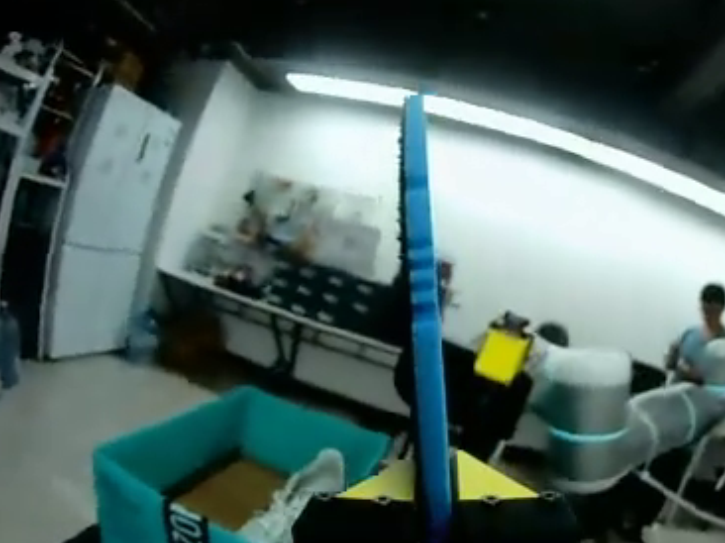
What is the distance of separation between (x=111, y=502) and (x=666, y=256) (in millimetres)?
3593

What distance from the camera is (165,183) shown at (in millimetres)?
3105

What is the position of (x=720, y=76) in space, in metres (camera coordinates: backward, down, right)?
(-1.647, -1.280, 2.082)

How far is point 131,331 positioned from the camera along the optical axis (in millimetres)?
2989

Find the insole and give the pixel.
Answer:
[418, 385]

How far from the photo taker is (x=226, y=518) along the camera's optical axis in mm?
550

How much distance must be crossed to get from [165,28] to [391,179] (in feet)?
8.26

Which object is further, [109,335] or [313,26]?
[313,26]

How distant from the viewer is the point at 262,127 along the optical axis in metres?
3.73

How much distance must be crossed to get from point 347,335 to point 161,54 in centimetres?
307.6

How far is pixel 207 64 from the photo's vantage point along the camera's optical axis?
3.19m

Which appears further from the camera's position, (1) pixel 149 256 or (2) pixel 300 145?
(2) pixel 300 145

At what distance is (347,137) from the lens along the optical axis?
350.3 cm

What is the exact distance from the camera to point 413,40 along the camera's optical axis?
3.01 meters

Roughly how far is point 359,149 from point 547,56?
1.72 metres

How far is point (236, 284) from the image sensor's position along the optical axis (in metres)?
3.23

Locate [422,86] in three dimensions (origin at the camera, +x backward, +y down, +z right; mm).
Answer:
(-2839, -1363, 392)

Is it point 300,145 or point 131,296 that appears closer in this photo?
point 131,296
